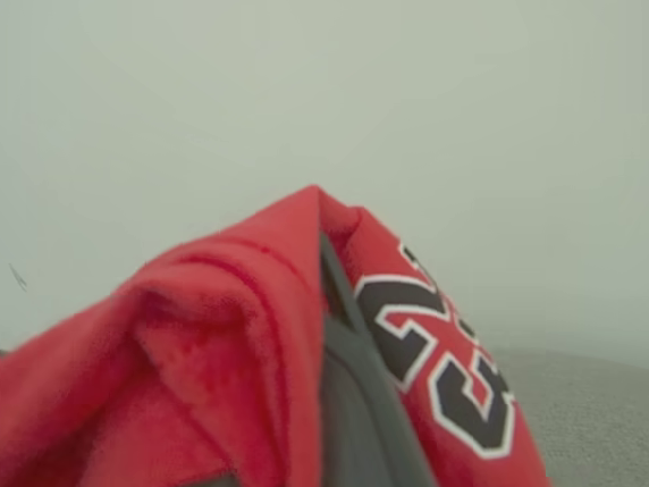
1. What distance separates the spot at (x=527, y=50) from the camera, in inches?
17.7
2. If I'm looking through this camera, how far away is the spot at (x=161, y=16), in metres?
0.472
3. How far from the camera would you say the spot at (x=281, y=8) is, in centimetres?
45.7
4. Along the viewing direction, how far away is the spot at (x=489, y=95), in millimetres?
469
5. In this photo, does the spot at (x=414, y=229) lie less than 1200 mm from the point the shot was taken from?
Yes
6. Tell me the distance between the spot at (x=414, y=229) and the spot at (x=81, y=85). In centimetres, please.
34.7
